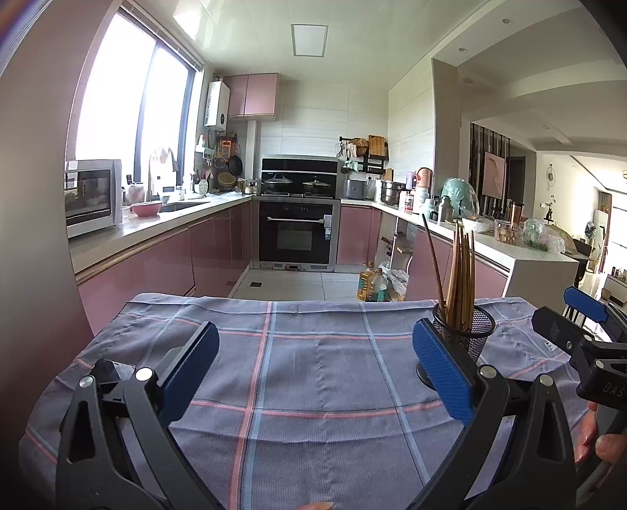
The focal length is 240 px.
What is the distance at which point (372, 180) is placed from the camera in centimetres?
269.3

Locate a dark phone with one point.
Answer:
[112, 370]

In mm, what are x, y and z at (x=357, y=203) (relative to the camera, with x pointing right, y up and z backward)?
(414, 483, -2306)

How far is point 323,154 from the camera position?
2.645 metres

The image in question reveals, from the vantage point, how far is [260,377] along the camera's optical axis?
0.256 meters

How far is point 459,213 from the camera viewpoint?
1.469 meters

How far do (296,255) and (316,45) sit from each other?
2081 millimetres

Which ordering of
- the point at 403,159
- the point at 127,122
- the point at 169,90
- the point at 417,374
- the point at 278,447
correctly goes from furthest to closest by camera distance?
the point at 403,159 → the point at 169,90 → the point at 127,122 → the point at 417,374 → the point at 278,447

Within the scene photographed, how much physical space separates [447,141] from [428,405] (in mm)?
1944

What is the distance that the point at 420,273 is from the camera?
132.4 cm

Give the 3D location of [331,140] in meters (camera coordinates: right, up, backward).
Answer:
(0.193, 1.317, -2.600)

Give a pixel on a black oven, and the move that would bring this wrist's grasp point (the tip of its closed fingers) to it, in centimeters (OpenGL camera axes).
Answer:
(298, 231), offset (-16.2, 24.8, -225.2)

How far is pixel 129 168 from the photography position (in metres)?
1.181

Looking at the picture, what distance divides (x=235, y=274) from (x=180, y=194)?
803 millimetres

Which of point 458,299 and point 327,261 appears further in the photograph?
point 327,261

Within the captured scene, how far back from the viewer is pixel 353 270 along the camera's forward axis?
253.3 centimetres

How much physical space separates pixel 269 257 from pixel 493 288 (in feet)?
6.842

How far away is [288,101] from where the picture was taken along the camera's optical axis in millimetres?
2434

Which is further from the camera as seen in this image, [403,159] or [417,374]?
[403,159]
